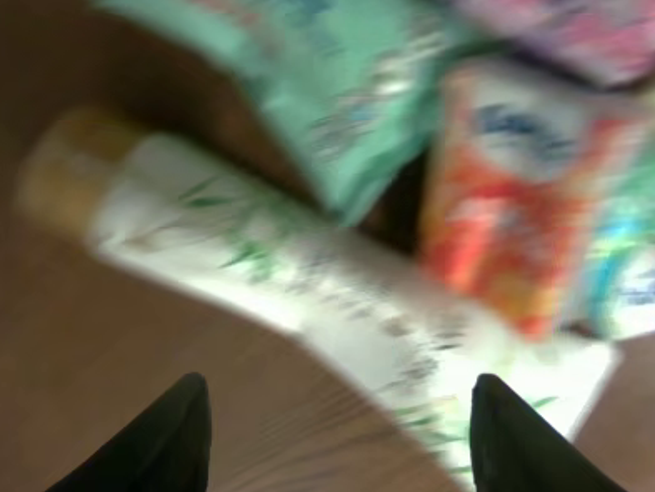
Input: Distance and direction, both horizontal and vertical, from the gripper's aim to the orange packet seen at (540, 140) (millimetres)? Number only. Count right and down as positive.
Output: +55, -27
Input: In the direction the gripper is pointing, how far off is the orange packet (millimetres)? Number only.
Output: 66
